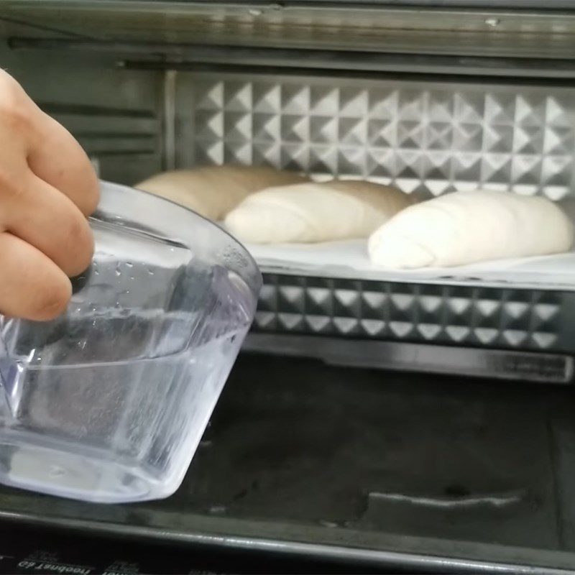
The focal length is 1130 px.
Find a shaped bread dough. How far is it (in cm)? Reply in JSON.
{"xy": [315, 212], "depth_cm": 76.6}
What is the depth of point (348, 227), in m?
0.78
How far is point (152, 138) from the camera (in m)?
0.94
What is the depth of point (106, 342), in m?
0.65
